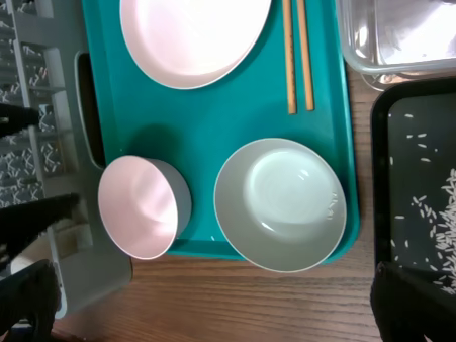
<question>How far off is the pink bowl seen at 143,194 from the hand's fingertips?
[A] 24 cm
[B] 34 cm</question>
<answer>[B] 34 cm</answer>
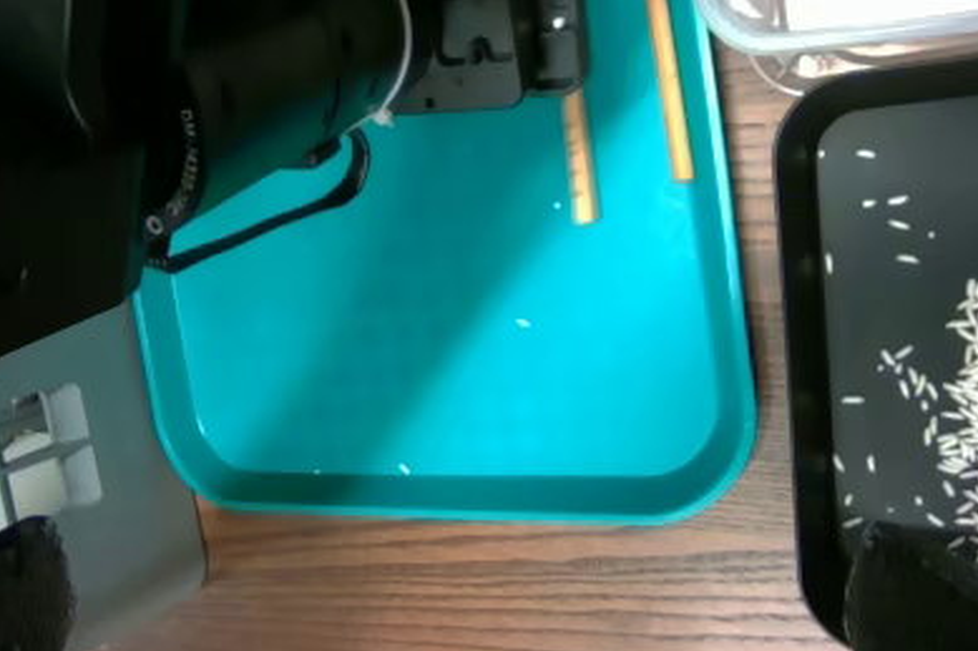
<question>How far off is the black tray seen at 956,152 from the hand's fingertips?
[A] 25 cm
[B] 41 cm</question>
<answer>[A] 25 cm</answer>
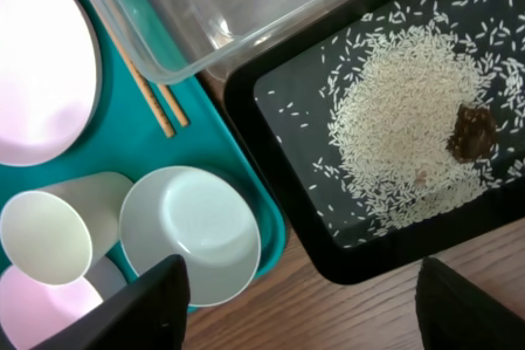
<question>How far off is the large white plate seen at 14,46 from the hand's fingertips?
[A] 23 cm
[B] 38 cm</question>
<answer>[B] 38 cm</answer>
